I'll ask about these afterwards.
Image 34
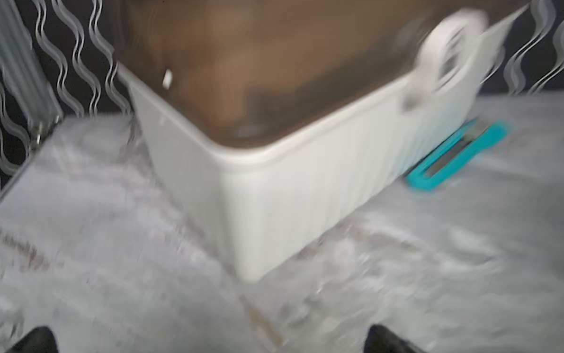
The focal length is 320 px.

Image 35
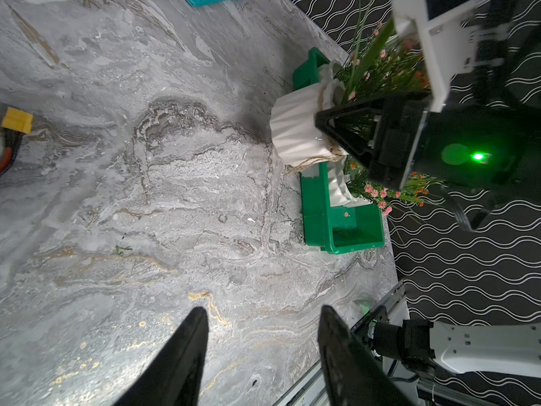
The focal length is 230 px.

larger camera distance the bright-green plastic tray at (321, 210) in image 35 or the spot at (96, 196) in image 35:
the bright-green plastic tray at (321, 210) in image 35
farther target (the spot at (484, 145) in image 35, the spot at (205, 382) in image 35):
the spot at (205, 382) in image 35
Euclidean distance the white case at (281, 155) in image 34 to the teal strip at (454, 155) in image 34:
260 millimetres
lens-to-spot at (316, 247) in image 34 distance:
283 millimetres
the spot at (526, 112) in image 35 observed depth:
150 millimetres
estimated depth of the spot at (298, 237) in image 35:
416 millimetres
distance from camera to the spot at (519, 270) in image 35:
591 millimetres
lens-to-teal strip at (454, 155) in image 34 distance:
369 millimetres
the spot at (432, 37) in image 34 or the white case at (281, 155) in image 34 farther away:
the spot at (432, 37) in image 34
